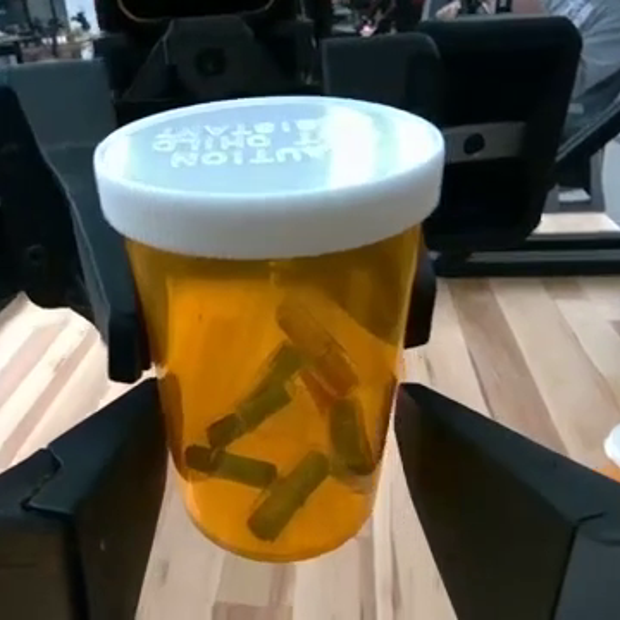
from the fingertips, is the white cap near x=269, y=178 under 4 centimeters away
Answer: No.
